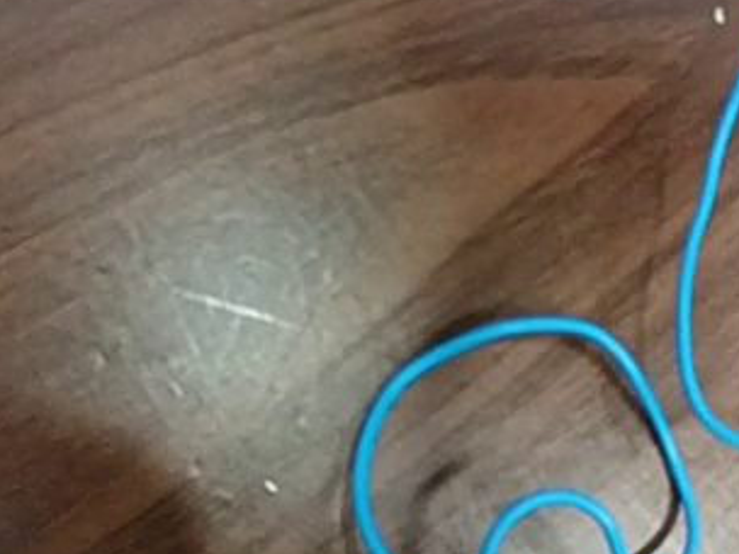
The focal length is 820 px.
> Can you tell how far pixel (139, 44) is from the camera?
Its depth is about 11 centimetres.
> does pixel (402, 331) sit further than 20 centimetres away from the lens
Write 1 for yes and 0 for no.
0
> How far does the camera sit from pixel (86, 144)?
I'd say 11 centimetres.
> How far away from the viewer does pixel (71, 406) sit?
Around 10 centimetres.
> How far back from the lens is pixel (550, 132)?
It's roughly 13 centimetres from the lens.
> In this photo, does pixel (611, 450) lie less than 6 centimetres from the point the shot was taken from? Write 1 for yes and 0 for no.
0
